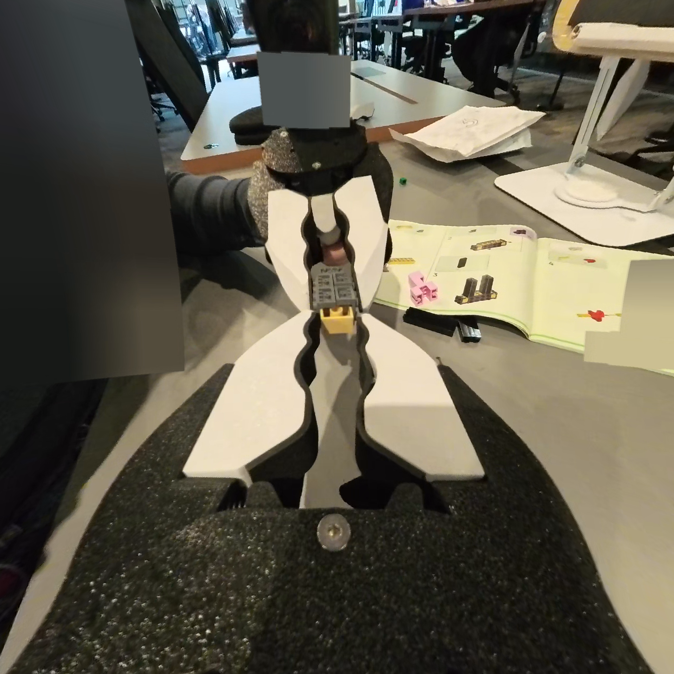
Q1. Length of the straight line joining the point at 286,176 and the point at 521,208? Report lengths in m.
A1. About 0.376m

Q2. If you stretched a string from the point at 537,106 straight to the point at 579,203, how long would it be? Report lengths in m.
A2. About 3.804m

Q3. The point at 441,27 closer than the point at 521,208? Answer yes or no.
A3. No

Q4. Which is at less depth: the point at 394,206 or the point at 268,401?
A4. The point at 268,401

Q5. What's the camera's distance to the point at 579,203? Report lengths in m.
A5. About 0.385m

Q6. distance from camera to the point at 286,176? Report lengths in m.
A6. About 0.191m

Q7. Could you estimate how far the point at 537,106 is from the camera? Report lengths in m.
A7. About 2.939m

